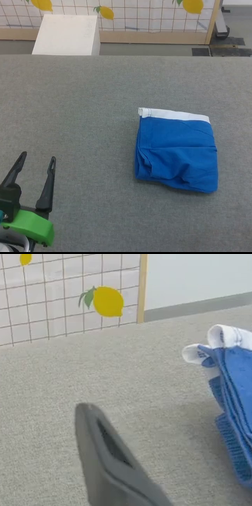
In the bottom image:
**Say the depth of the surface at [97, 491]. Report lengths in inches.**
3.9 inches

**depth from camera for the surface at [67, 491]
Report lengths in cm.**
27.8 centimetres

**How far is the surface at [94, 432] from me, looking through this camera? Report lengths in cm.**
10.9 centimetres

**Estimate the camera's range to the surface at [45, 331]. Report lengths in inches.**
40.1 inches

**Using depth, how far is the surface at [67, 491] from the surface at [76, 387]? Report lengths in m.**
0.133 metres

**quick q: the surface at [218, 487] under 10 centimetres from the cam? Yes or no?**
no

